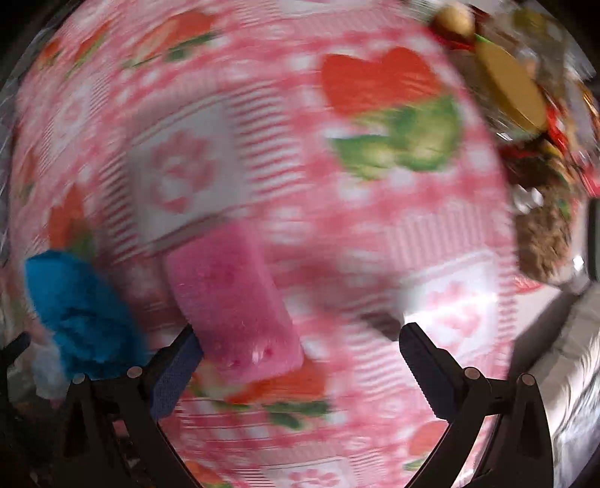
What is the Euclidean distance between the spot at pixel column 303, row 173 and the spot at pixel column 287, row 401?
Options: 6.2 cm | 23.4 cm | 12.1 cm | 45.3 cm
12.1 cm
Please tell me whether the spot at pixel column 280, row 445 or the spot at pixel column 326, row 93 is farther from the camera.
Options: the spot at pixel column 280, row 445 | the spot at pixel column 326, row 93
the spot at pixel column 280, row 445
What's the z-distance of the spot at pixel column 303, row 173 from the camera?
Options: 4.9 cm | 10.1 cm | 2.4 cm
10.1 cm
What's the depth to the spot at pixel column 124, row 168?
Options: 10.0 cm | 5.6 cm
10.0 cm
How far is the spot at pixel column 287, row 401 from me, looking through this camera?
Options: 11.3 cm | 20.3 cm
11.3 cm
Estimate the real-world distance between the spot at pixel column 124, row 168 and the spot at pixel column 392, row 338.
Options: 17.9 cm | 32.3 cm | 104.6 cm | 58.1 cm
17.9 cm
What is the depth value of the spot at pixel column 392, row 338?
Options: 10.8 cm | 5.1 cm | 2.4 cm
10.8 cm
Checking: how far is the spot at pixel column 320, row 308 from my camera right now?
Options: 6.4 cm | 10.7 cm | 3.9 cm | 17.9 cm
10.7 cm
